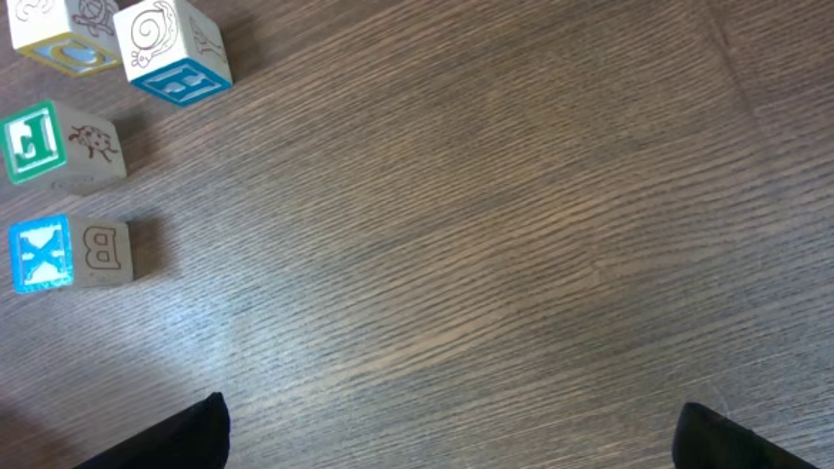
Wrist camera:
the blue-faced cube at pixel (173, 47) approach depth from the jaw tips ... 13.4 centimetres
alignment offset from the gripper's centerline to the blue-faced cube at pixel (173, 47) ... 11.5 centimetres left, 7.0 centimetres up
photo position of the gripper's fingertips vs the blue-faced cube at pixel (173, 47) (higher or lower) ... lower
